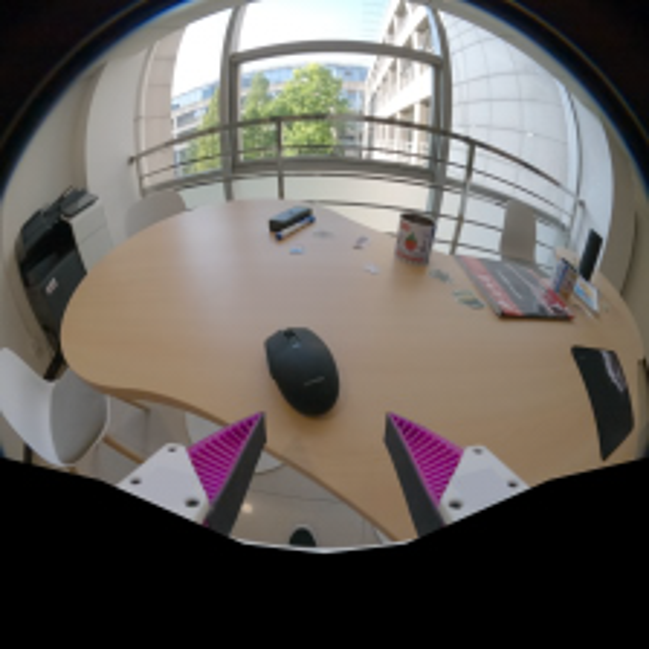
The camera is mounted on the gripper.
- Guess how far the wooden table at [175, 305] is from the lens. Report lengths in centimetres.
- 35.7 cm
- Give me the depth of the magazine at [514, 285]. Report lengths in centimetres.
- 41.8 cm
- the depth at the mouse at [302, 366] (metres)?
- 0.231 m
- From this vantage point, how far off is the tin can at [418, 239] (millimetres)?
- 421 mm
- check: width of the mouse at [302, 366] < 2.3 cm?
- nope
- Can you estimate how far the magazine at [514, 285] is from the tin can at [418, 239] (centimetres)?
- 24.1 cm
